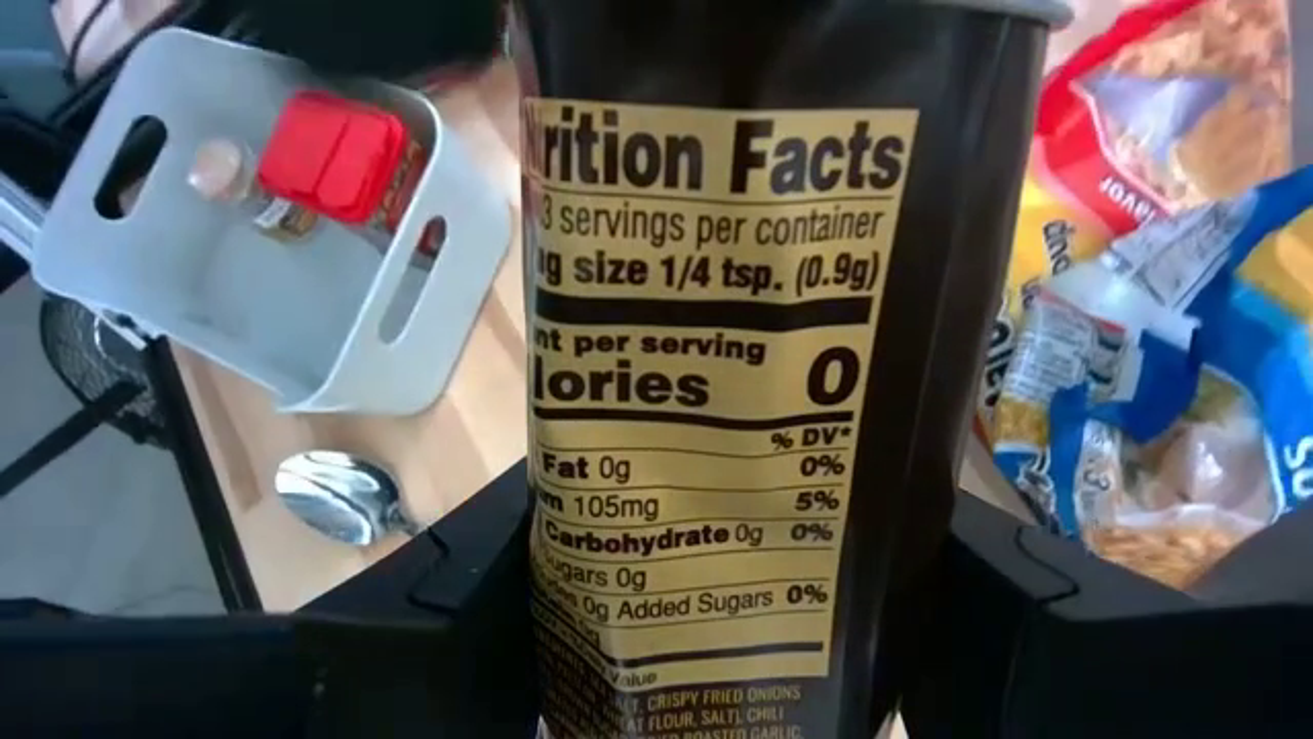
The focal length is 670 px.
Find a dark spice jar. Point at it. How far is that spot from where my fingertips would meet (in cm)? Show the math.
Where the fingertips would meet: at (716, 478), depth ≈ 10.9 cm
Dark spice jar: at (739, 391), depth ≈ 5.9 cm
Ahead = object depth - fingertip depth = 5.9 - 10.9 = -5.0 cm
Right of the fingertips ≈ -0.3 cm
Down from the fingertips ≈ -1.6 cm
Straight-line distance = √(ahead² + right² + down²) = √((-5.0)² + (-0.3)² + (-1.6)²) = 5.3 cm
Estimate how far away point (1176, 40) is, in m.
0.167
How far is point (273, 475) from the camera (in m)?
0.348
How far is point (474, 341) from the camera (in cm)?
33.2
